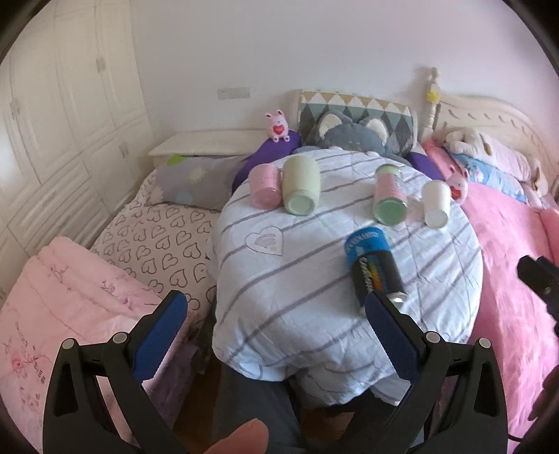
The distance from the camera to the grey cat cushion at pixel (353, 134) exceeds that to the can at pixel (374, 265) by 27.8 inches.
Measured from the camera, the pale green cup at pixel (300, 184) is 14.4 inches away.
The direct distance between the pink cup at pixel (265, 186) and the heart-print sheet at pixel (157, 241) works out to 32.7 inches.
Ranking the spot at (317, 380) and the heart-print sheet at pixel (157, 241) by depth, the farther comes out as the heart-print sheet at pixel (157, 241).
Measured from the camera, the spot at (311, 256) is 12.8 inches away.
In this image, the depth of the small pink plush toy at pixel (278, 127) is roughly 38.7 inches.
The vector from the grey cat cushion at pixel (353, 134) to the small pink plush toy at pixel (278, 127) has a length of 14.8 inches.
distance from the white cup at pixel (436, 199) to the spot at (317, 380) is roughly 15.9 inches
